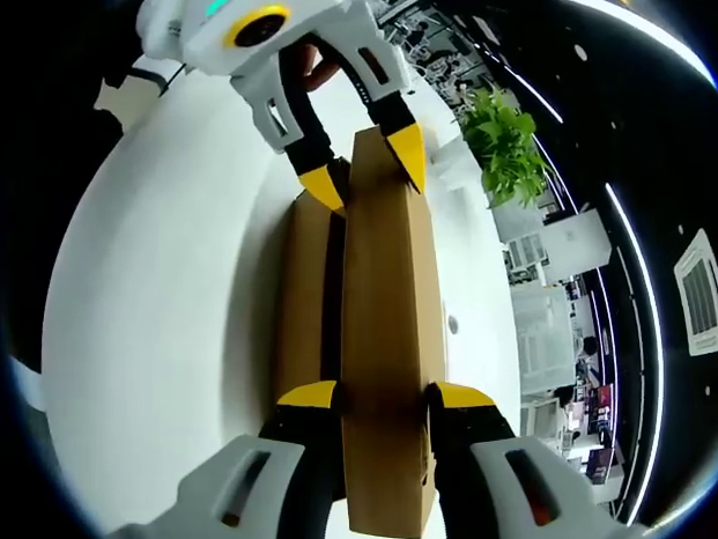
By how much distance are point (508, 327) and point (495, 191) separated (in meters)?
0.487

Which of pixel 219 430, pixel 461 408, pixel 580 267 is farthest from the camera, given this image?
pixel 580 267

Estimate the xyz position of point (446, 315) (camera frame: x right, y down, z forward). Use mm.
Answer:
(172, 90, 451)

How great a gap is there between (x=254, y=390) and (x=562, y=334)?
3.599ft

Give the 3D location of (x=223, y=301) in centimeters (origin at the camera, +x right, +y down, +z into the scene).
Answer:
(-12.5, 2.9, 19.9)

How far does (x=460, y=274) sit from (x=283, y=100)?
1.761 ft

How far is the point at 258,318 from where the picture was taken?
217mm

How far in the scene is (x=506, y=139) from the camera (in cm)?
46.7

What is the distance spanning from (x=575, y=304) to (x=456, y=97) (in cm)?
528.8

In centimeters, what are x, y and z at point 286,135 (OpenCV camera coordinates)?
(-4.8, -8.5, 13.3)

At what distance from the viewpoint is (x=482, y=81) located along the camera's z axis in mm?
3902

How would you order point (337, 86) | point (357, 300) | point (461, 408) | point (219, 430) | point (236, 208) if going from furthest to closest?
point (337, 86) → point (236, 208) → point (219, 430) → point (357, 300) → point (461, 408)

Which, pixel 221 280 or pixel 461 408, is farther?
pixel 221 280

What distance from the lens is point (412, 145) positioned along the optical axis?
13.1cm

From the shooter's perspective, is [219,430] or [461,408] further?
[219,430]

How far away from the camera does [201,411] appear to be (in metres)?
0.149

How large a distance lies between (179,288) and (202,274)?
0.088 ft

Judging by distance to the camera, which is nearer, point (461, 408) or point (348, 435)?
point (461, 408)

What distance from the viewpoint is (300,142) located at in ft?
0.450

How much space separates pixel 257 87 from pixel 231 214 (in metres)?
0.146

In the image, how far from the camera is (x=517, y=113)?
0.428m

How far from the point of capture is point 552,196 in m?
3.988

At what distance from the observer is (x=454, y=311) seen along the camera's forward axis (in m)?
0.478
